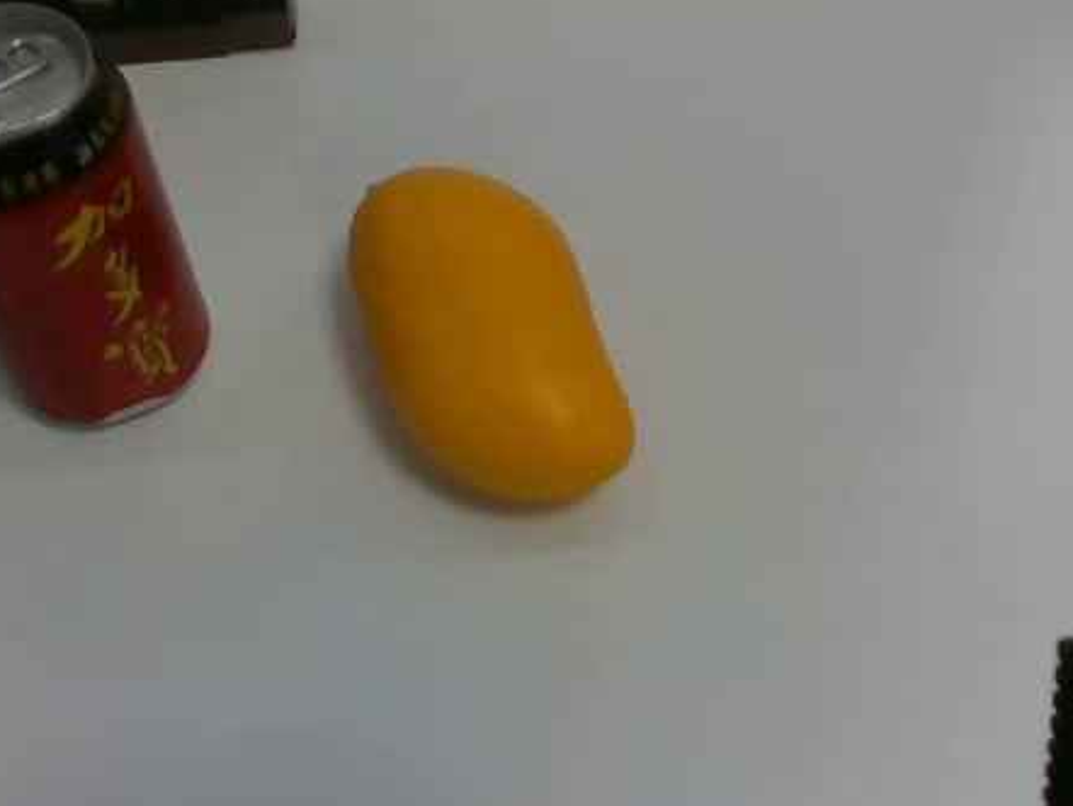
**Question:** I need the width of the mango at (491, 333).
1: 0.295 m 2: 0.136 m 3: 0.640 m 4: 0.062 m
**Answer:** 4

**Question:** Estimate depth: the red can at (49, 209).
1: 0.220 m 2: 0.127 m 3: 0.380 m 4: 0.073 m
**Answer:** 3

**Question:** Can you estimate how far the mango at (491, 333) is from the red can at (49, 209)?
1: 0.236 m 2: 0.060 m 3: 0.119 m 4: 0.030 m
**Answer:** 3

